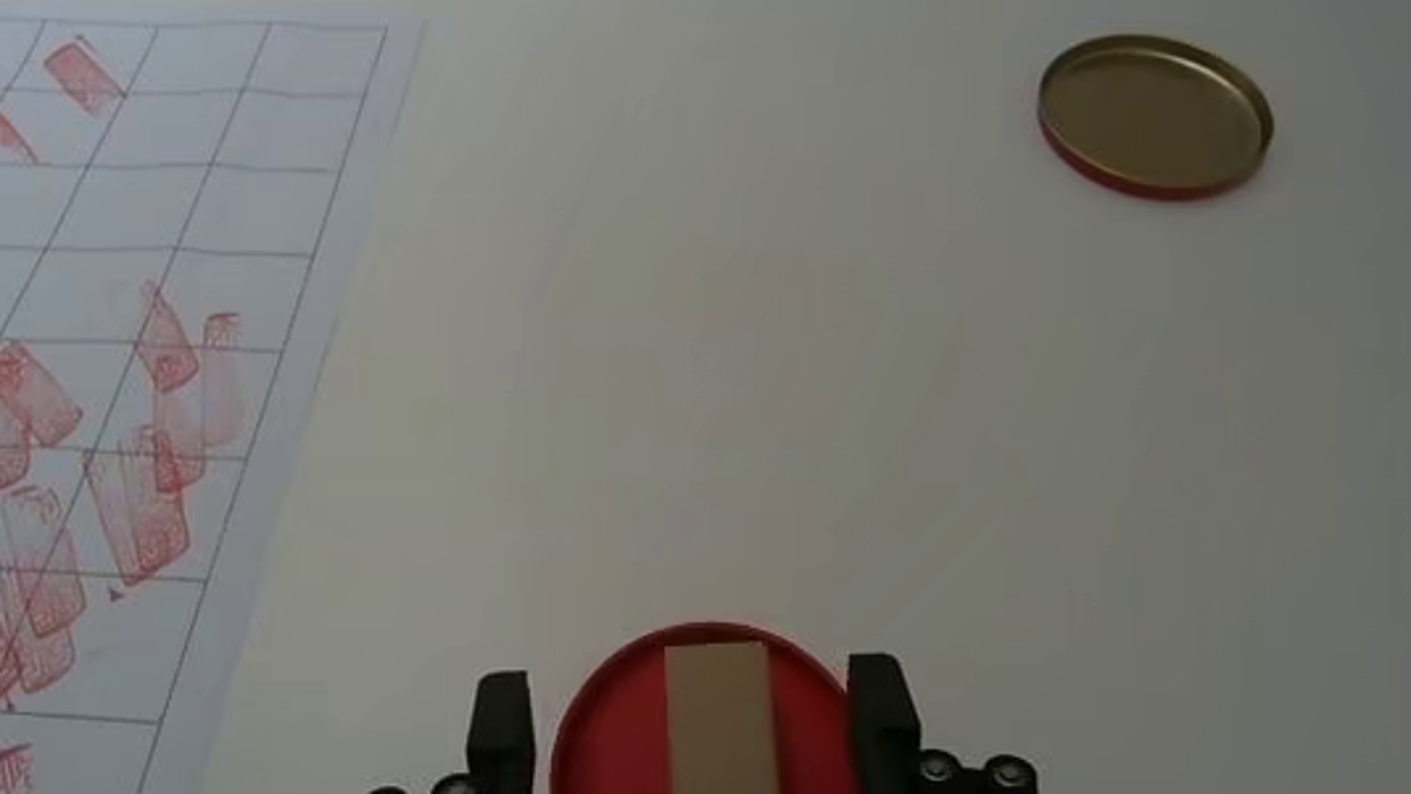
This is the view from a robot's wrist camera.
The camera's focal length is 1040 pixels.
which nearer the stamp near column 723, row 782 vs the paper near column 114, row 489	The stamp
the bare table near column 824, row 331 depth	26.9 centimetres
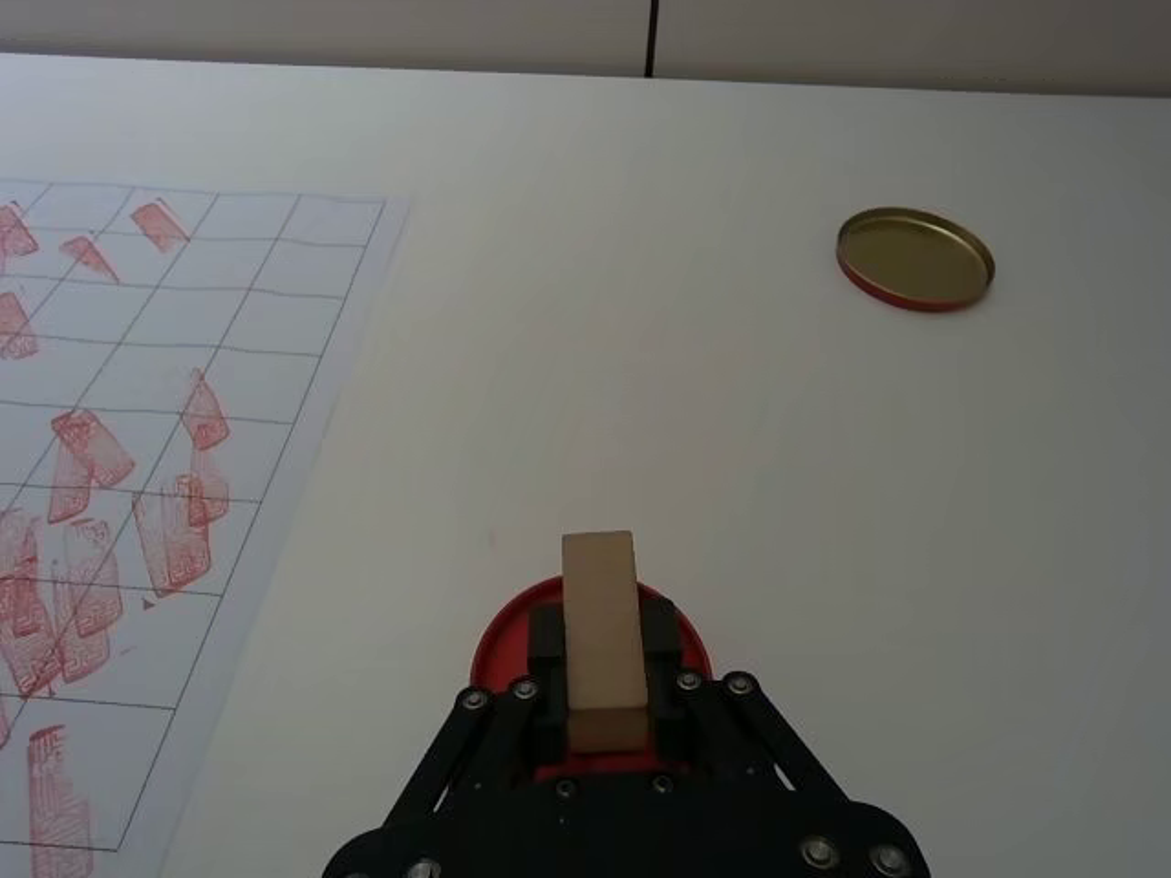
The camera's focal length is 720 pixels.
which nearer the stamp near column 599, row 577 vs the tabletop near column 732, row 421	The stamp
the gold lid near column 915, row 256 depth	30.6 centimetres
